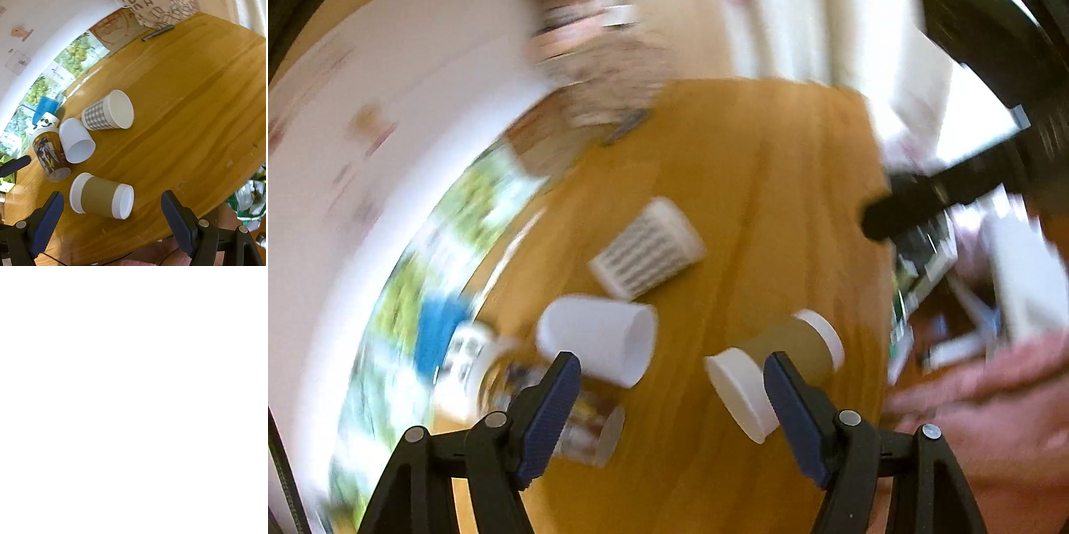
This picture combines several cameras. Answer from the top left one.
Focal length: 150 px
Question: Say the depth of the patterned mug at column 48, row 122.
Answer: Around 38.8 centimeters.

Question: Can u tell how long the checked cup at column 108, row 113 is
Answer: Around 9.8 centimeters.

Question: What distance separates the brown-sleeved cup at column 101, row 197 from the camera?
Answer: Around 20.3 centimeters.

Question: In the real world, how wide is the checked cup at column 108, row 113?
Answer: Around 6.0 centimeters.

